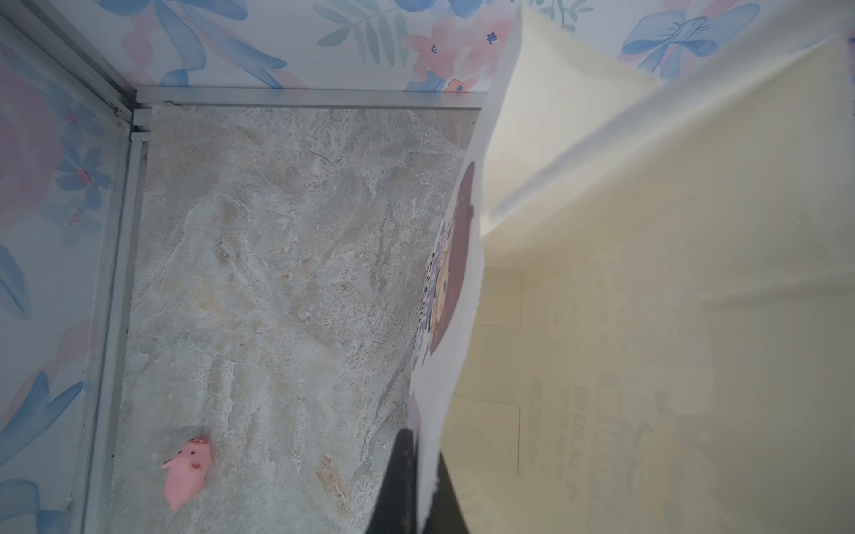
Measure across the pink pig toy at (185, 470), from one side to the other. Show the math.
Real span ≈ 3.7 cm
Opposite edges: (173, 457), (202, 488)
Span in the image = √((202 - 173)² + (488 - 457)²) = 42 px
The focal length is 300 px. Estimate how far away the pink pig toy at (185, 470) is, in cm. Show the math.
Depth = focal length · real span / span in the image = 300 · 3.7 / 42 = 26.4 cm
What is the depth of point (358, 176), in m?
0.36
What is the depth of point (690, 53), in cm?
39.1
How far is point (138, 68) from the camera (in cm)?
34.8
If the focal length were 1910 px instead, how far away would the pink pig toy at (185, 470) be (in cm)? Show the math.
Depth = focal length · real span / span in the image = 1910 · 3.7 / 42 = 168.3 cm
